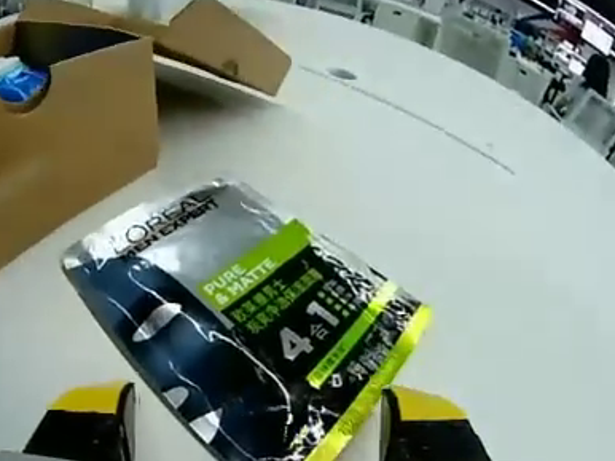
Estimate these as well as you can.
Input: What's the z-distance of the box at x=26, y=142 from the camera (centimetres)? A rough figure will do.
Output: ~11 cm
Input: What's the camera depth reading for the point at x=220, y=137 (centimetres)? A rough figure will do.
Output: ~25 cm
Input: The box at x=26, y=142 from the point at x=180, y=399, distance (centimetres)? A rough figure will do.
Output: ~13 cm
Input: What is the distance between the camera and the point at x=85, y=204 (centimetres)? A rough figure will do.
Output: ~17 cm
Input: Find the distance between the point at x=341, y=5 and the point at x=169, y=246. (Unit: centimetres) A rough figure will do.
Output: ~337 cm
